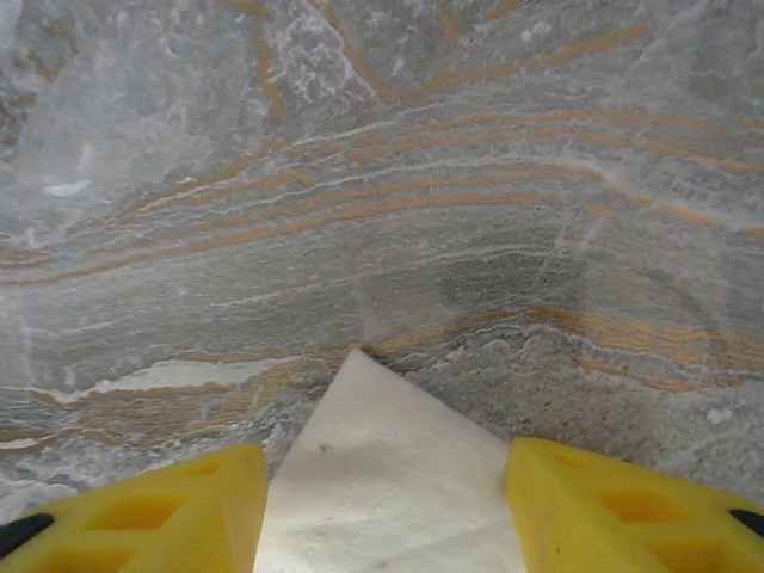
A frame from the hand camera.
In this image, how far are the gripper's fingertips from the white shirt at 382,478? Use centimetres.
0.8 cm
